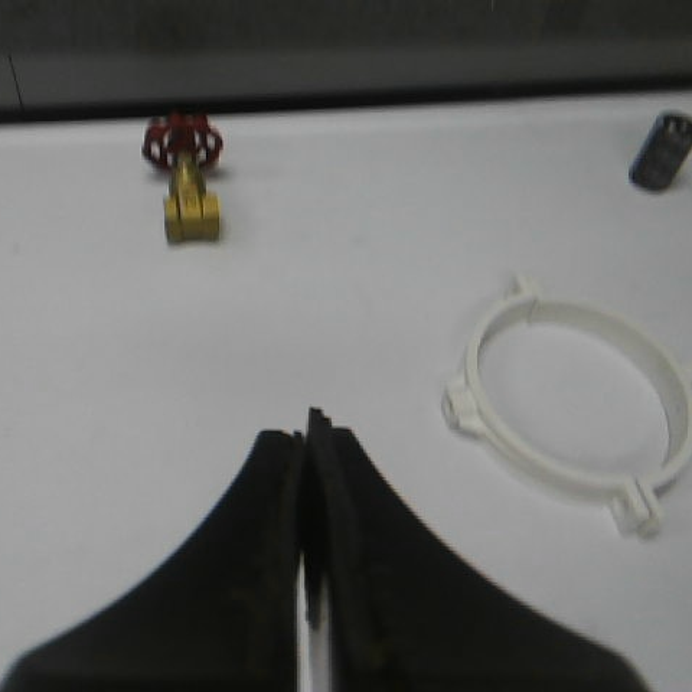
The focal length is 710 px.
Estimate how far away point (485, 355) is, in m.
0.413
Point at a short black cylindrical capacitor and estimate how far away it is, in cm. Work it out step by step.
Position in the image: (673, 133)
Edges: (646, 140), (682, 162)
Size in pixels = sqrt((682 - 646)^2 + (162 - 140)^2) = 42 px
Actual size ≈ 2.8 cm
Distance = focal length * actual size / size in pixels = 710 * 2.8 / 42 = 47.3 cm
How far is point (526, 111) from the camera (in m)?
0.566
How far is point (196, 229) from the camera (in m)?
0.448
